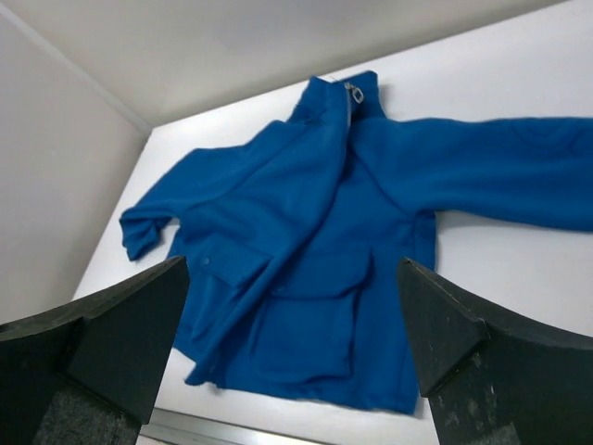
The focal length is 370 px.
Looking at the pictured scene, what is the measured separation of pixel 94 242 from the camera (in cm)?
92.0

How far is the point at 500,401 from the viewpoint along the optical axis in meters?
0.07

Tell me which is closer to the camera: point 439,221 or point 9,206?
point 439,221

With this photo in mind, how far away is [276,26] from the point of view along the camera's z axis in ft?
2.43

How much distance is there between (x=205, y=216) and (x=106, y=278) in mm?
302

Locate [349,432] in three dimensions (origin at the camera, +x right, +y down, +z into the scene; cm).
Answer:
(5.3, 25.0, 42.4)

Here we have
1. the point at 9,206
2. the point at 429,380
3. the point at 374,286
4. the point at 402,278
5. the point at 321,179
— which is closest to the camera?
the point at 429,380

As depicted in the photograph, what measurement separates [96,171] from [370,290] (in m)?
0.81

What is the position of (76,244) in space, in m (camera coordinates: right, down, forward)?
(-0.559, 0.060, 0.882)

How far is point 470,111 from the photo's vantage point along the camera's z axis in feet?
1.88

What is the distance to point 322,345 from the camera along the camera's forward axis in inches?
18.93

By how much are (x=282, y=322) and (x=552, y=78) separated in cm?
54.0

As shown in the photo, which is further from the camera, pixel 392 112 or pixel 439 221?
pixel 392 112

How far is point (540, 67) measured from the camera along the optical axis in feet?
1.82

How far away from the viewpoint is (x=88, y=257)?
2.966ft

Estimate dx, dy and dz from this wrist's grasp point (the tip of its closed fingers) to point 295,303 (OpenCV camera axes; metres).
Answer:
(-0.008, 0.103, 0.381)

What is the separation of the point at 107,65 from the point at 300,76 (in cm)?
49.3

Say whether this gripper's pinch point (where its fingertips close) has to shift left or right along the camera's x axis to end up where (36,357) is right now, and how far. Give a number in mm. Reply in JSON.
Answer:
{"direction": "left", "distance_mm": 44}

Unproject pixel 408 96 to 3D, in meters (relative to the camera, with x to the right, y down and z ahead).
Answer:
(0.186, -0.222, 0.653)

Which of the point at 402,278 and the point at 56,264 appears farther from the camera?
the point at 56,264

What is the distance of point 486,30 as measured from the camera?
2.124ft

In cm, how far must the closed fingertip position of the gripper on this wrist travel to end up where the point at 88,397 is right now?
8.3

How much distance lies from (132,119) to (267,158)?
573mm

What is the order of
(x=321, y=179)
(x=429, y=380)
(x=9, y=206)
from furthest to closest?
(x=9, y=206)
(x=321, y=179)
(x=429, y=380)

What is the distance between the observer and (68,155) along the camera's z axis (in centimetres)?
88.6

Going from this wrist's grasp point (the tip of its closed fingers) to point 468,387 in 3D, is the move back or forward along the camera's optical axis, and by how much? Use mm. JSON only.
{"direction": "back", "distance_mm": 65}

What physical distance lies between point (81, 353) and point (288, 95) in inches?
31.86
